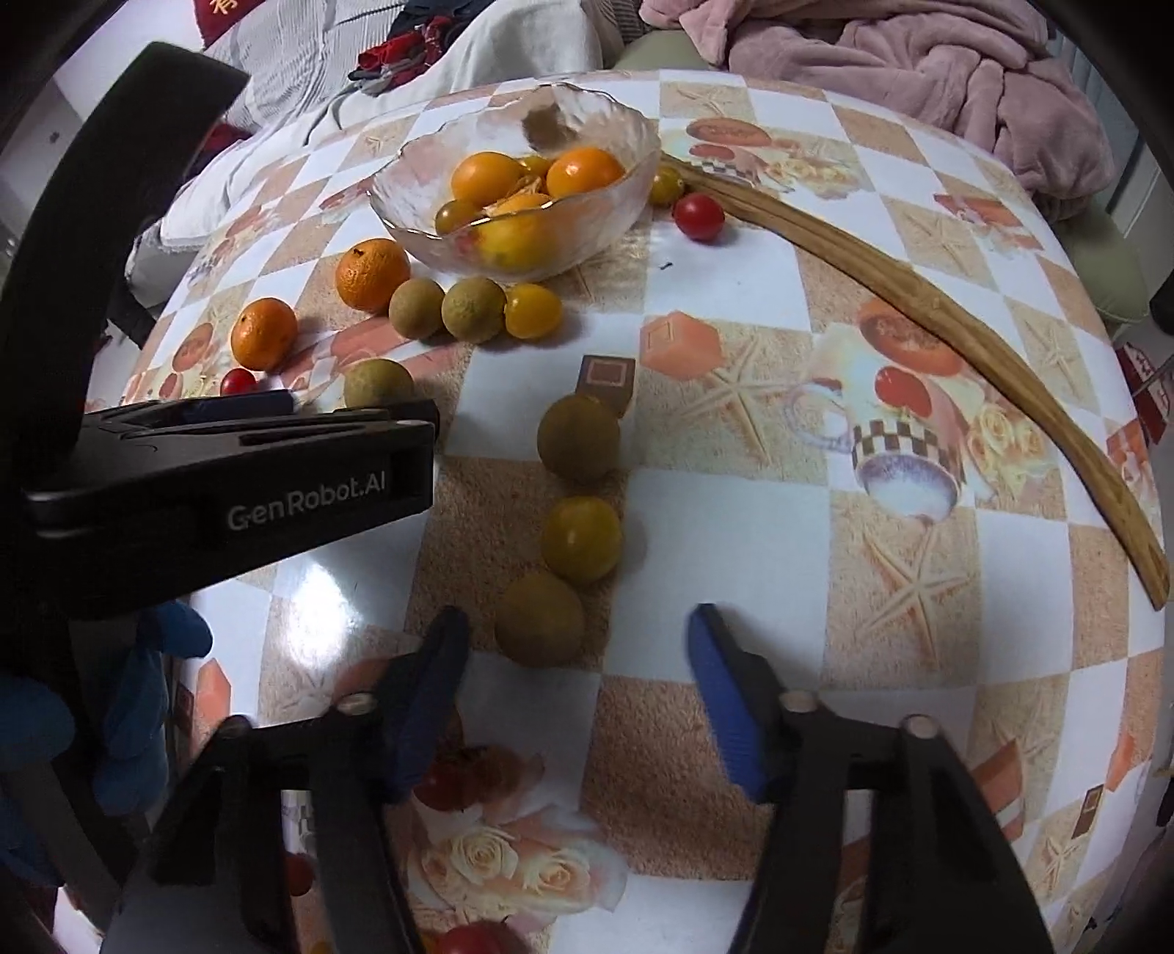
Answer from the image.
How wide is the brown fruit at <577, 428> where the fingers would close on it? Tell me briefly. Just about 2.4 centimetres.
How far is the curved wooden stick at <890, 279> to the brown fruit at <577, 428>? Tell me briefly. That's roughly 15.3 centimetres.
